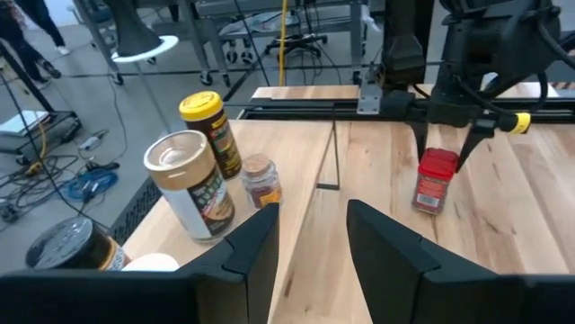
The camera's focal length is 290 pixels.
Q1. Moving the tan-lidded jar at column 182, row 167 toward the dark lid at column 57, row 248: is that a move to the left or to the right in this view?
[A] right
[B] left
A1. B

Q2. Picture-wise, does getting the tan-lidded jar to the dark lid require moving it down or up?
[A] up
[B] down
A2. B

